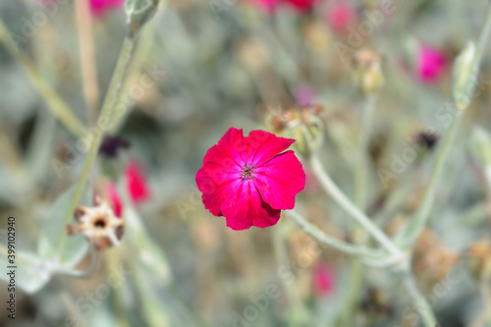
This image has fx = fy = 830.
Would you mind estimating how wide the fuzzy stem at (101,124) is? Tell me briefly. Roughly 3 mm.
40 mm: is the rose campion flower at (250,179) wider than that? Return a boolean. false
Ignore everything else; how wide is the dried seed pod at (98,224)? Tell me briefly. Somewhere near 12 mm.
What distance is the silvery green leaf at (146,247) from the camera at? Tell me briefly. Roughly 283 mm from the viewpoint.
